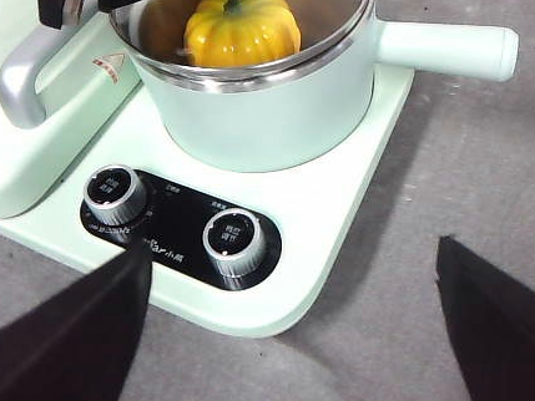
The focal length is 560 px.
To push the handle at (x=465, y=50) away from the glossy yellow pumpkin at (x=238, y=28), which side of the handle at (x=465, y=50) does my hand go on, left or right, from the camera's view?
left
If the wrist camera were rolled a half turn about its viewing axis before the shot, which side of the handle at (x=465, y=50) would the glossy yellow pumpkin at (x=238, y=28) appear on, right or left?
right
